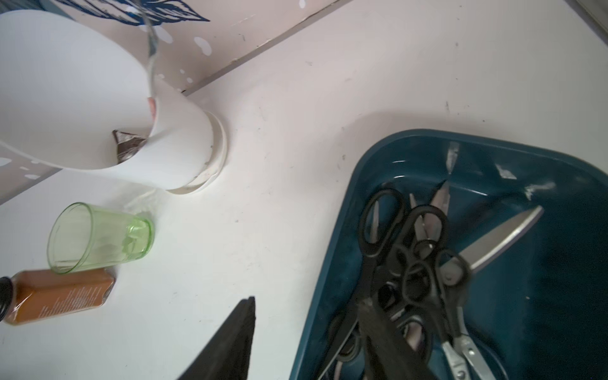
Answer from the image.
The straight-line distance between the gripper tips and the storage box at 411,145 is 14.8 centimetres.
The TCP must translate sideways to align with the black-handled scissors at 414,263, by 8.9 centimetres to the right.
The fingertips would draw even with the black-handled scissors at 414,263 after a forward move of 6.7 centimetres.
